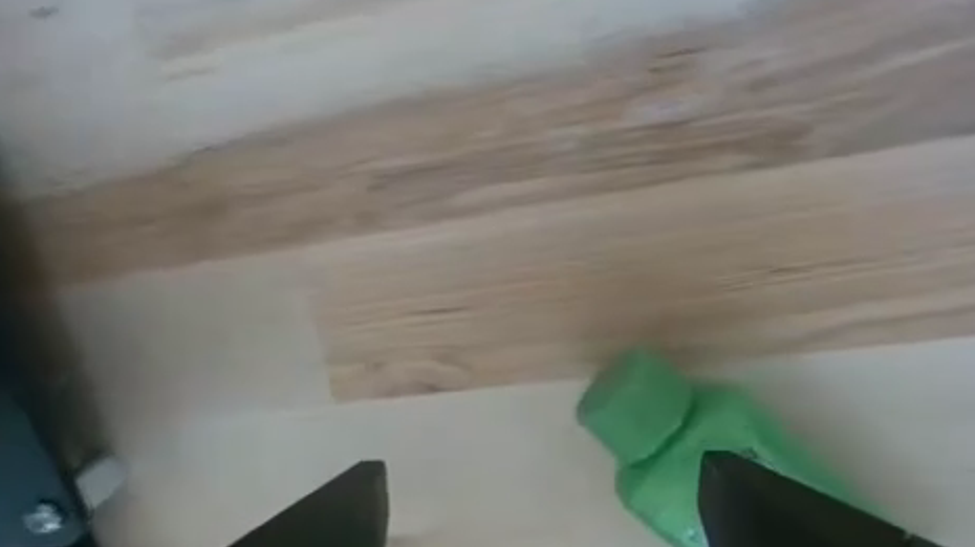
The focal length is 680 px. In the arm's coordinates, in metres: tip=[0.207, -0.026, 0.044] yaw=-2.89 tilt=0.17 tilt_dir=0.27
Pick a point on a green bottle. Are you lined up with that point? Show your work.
Green bottle: pixel (663, 418)
Where the gripper would land: (569, 328)
Gap right in the picture ≈ 0.024 m
Gap up in the picture ≈ -0.015 m
Picture right, in the arm's axes = (cos(yaw), sin(yaw)) = (cos(-2.89), sin(-2.89)) = (-0.969, -0.249)
Picture up, in the arm's axes = (-sin(yaw), cos(yaw)) = (0.249, -0.969)
Move = gap right × picture right + gap up × picture up = 0.024 × (-0.969, -0.249) + (-0.015) × (0.249, -0.969) = (-0.027, 0.009) m
Goal = tip + move = (0.207, -0.026) + (-0.027, 0.009) = (0.180, -0.017) m
Distance to move = √((-0.027)² + 0.009²) = 0.028 m
Lined up (within 0.02 m)? 0.028 ≥ 0.02, so no
